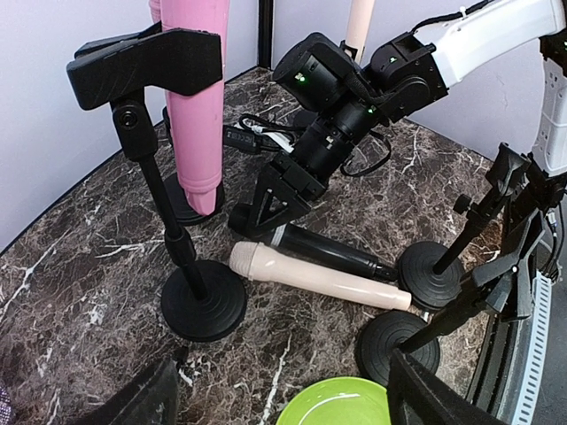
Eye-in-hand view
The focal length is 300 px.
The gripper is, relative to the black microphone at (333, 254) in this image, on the left.
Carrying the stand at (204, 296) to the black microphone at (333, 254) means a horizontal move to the right in the frame.
